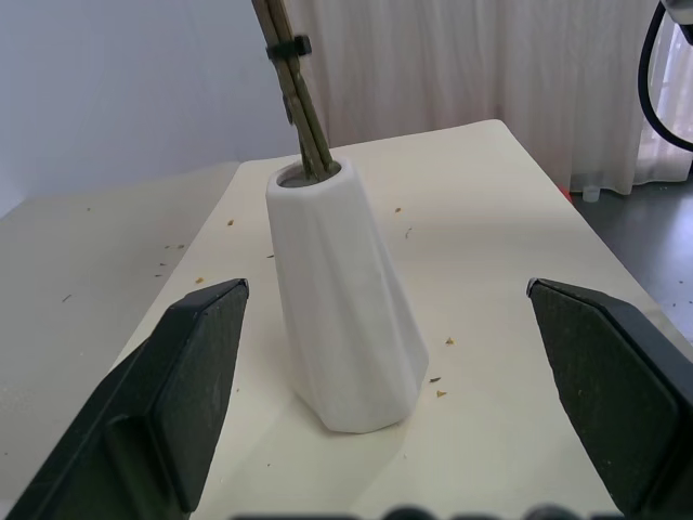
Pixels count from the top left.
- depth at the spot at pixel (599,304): 3.1 in
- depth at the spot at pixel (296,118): 6.9 in
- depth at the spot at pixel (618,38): 52.7 in
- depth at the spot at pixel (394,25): 49.7 in
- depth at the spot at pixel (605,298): 3.2 in
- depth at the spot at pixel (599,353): 3.0 in
